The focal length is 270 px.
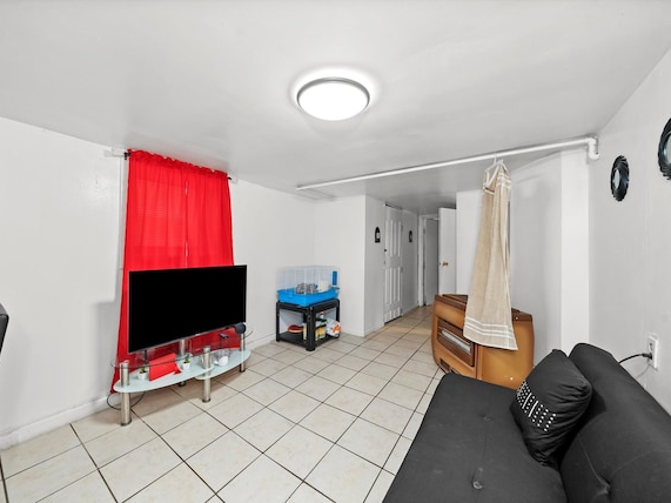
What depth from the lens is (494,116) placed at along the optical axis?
5.79 feet

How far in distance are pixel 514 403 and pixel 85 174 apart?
3334 mm

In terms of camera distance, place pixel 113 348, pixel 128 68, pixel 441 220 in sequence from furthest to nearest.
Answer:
pixel 441 220 > pixel 113 348 > pixel 128 68

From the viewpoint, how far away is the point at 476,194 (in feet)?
12.3

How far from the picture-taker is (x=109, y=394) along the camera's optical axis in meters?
2.14

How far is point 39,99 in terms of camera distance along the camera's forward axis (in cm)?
145

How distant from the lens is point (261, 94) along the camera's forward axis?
145cm

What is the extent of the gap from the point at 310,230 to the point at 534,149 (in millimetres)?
2994

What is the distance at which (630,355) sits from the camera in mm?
1528

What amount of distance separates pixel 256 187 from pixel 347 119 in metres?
2.01

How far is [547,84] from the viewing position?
56.6 inches

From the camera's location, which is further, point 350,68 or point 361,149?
point 361,149

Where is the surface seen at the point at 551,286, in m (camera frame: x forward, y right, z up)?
(2.38, 1.83, -0.29)

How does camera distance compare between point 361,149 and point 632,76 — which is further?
point 361,149

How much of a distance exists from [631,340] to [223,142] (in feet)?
9.53

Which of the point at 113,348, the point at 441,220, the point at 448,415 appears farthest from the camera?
the point at 441,220

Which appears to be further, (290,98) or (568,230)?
(568,230)

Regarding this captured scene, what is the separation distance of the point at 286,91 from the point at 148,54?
625 millimetres

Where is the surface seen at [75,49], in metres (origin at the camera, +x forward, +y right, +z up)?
(1.09, -1.12, 0.87)

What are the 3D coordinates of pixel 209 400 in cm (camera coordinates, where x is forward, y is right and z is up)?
(226, -110, -129)

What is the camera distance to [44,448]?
5.47ft

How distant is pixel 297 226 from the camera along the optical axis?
4.09 m

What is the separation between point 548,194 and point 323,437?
8.92ft
